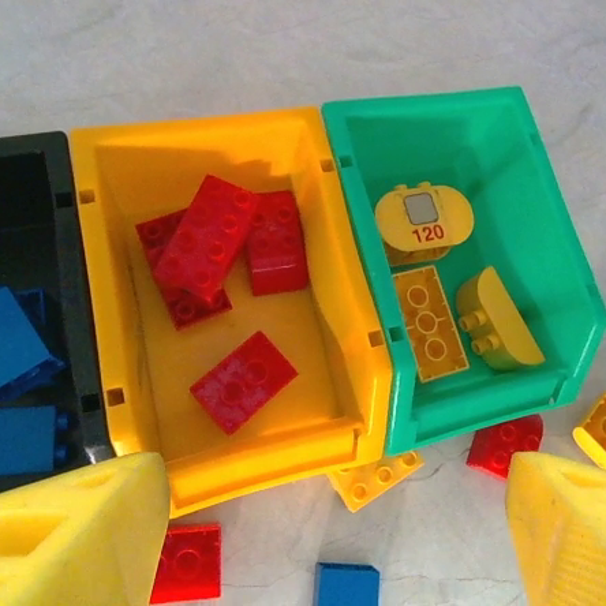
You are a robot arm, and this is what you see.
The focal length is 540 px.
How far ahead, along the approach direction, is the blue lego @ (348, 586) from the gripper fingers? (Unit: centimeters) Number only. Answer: 10.8
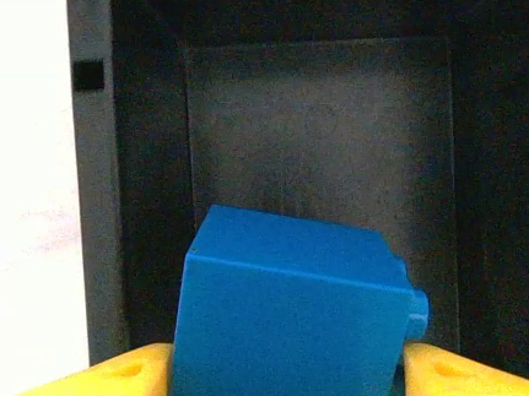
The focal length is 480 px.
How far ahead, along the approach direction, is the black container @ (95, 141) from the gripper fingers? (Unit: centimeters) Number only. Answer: 3.0
